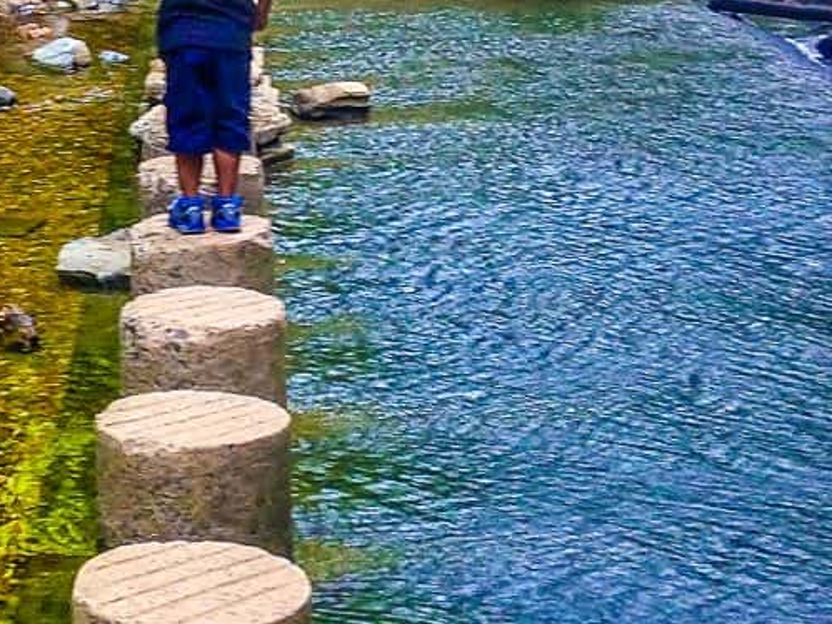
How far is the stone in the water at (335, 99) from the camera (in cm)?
781.2
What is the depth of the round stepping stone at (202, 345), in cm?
393.6
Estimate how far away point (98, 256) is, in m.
5.977
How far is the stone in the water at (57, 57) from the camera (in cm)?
942.2
